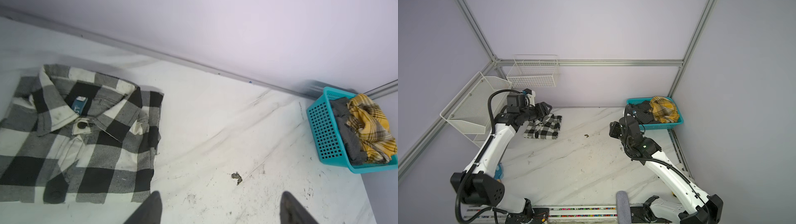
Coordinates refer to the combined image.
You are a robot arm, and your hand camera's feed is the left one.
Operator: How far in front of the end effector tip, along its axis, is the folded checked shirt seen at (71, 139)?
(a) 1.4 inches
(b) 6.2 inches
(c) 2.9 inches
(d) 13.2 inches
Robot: b
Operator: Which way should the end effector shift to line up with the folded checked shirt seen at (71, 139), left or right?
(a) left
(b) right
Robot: a
